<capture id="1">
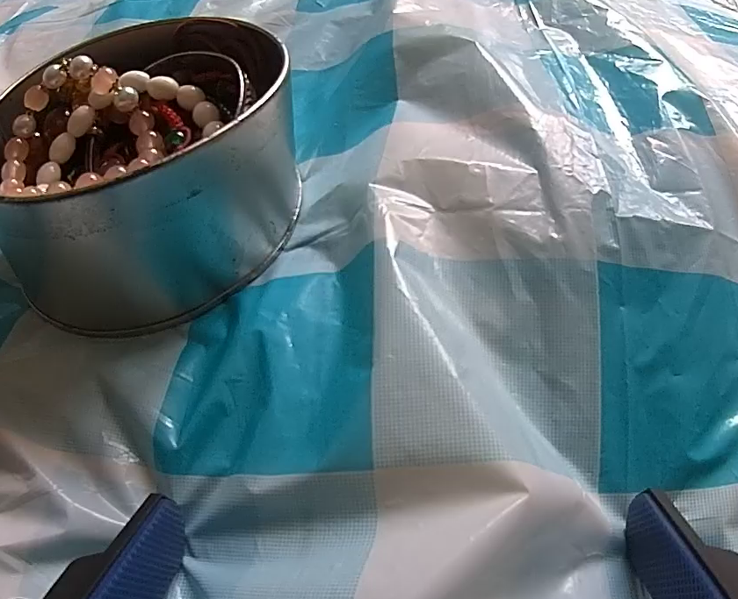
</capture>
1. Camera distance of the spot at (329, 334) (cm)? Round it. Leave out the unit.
12
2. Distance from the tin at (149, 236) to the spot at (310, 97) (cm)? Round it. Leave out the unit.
10
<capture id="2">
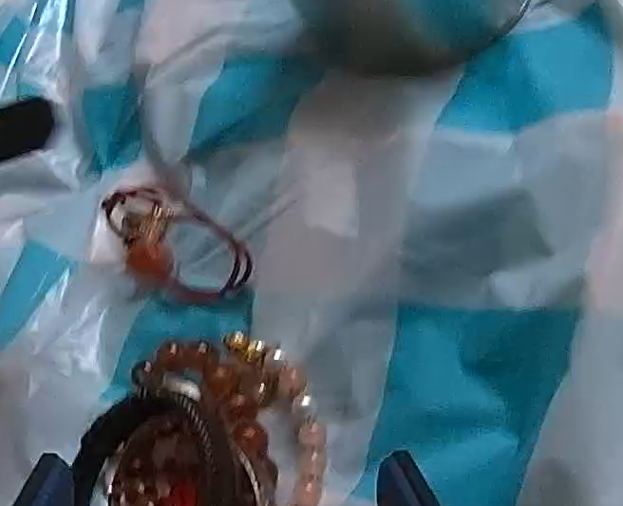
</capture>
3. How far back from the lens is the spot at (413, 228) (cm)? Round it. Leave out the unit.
16
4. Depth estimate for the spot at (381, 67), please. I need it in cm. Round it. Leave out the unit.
21
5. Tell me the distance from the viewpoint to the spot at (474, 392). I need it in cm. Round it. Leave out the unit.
14
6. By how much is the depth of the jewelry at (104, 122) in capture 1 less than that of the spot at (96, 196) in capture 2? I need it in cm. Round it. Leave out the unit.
13
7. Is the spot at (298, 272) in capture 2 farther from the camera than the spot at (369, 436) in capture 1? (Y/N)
Y
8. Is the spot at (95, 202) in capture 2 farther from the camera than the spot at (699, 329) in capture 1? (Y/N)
Y
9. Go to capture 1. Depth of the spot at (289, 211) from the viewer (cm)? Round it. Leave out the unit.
15
